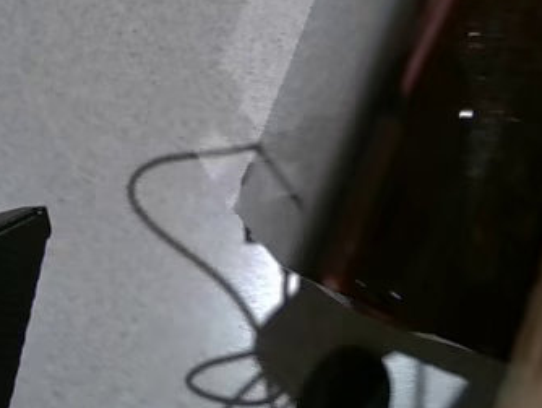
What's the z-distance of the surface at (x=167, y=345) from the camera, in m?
0.472
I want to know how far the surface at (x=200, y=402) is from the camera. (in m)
0.471
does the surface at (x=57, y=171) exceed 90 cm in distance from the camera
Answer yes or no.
No.
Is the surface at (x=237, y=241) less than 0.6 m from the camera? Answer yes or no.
Yes.
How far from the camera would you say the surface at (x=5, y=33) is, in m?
0.470
